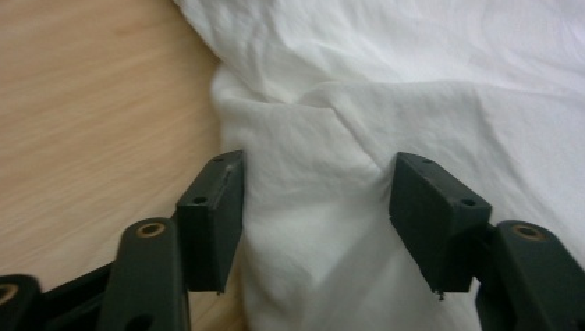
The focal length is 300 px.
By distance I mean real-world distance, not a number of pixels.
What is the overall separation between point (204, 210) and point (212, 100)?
0.286ft

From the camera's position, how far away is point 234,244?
0.091 metres

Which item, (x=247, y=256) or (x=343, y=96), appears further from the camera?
(x=343, y=96)

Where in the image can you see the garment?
[414,82]

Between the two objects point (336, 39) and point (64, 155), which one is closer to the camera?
point (64, 155)

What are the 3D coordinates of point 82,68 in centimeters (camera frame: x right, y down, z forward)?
(-10.4, -4.8, 14.9)

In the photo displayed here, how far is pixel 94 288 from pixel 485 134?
5.93 inches

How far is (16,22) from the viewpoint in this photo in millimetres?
157

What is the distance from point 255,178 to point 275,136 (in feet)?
0.061

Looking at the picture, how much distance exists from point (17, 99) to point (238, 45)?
0.342 ft

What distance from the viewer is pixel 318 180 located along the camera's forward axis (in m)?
0.106

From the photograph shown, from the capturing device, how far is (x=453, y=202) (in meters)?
0.071

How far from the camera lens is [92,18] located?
0.165 m

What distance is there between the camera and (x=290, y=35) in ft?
0.470

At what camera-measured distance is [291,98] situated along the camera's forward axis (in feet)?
0.435

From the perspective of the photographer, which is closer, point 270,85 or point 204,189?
point 204,189

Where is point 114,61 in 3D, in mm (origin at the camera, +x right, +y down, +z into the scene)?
(-91, -53, 154)

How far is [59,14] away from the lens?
0.537 feet
